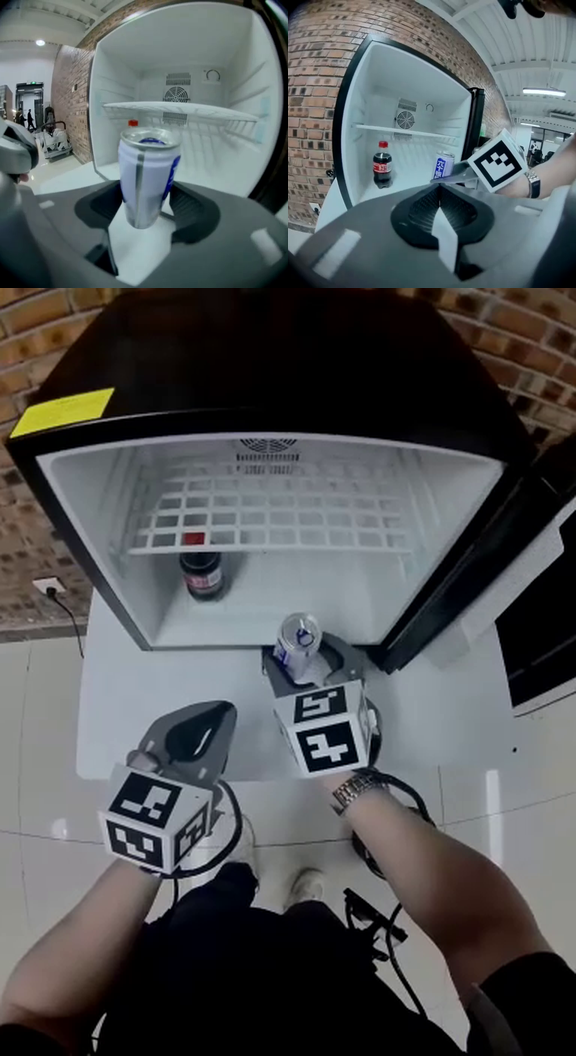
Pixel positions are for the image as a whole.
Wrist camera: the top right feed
Operator: What depth does the camera see the cola bottle located at (x=382, y=165) at?
Robot: ~23 cm
Operator: Tell me the distance from the camera to the surface at (x=429, y=84).
Robot: ~28 cm
Operator: Where along the depth axis is the surface at (x=372, y=187), counting from the camera?
Robot: ~25 cm
Operator: Give me the direct distance from the surface at (x=405, y=127) to the cola bottle located at (x=382, y=165).
Robot: ~21 cm
Operator: What's the distance from my viewpoint to the surface at (x=479, y=92)?
Robot: ~28 cm
Operator: Which of the two, the surface at (x=410, y=123) or the surface at (x=360, y=179), is further from the camera?
Robot: the surface at (x=410, y=123)
Operator: What's the straight distance from the surface at (x=479, y=92) over to the surface at (x=410, y=123)?
Robot: ~33 cm
Operator: What is the depth value of the surface at (x=421, y=157)?
Robot: ~48 cm
